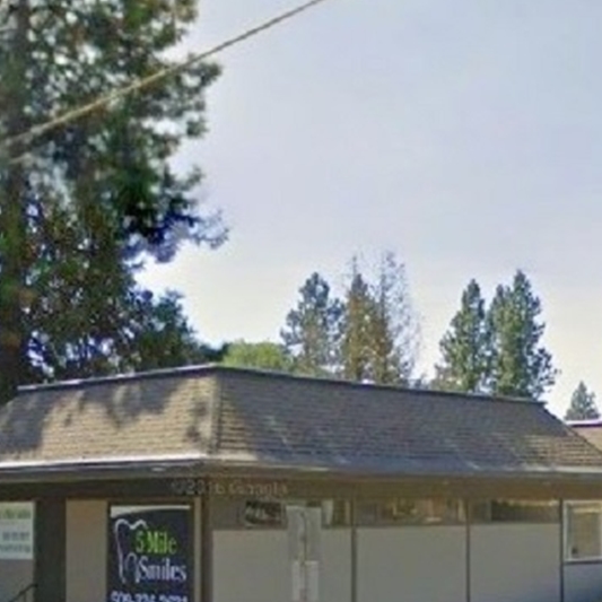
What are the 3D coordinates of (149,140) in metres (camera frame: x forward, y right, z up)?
(26.80, -2.96, 3.14)

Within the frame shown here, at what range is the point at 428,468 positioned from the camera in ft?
63.7

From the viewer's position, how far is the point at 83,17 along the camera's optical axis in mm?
21034

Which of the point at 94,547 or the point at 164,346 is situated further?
the point at 164,346

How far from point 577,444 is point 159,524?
9.46m

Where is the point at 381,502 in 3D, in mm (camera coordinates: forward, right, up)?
(19428, 1169, -2940)

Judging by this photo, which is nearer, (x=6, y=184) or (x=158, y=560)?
(x=158, y=560)

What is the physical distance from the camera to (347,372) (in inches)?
2260

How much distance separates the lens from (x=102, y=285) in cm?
3156

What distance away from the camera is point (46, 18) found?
778 inches

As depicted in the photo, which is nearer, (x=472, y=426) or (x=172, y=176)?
(x=472, y=426)

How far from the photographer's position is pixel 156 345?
105 feet

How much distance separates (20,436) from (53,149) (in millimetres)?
4919

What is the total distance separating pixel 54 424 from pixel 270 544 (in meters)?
5.29

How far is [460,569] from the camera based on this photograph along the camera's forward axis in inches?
805

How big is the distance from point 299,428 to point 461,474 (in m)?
2.48

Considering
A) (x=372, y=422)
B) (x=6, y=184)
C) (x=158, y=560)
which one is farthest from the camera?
(x=6, y=184)

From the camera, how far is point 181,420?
18816 millimetres

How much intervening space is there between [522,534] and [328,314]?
55.4 metres

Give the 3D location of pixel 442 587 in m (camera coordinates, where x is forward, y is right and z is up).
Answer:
(20.09, 2.14, -4.36)

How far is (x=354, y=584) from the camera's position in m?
18.8

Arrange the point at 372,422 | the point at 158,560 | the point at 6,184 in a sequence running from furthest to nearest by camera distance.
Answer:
the point at 6,184
the point at 372,422
the point at 158,560

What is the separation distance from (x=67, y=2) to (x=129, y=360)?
1386 centimetres
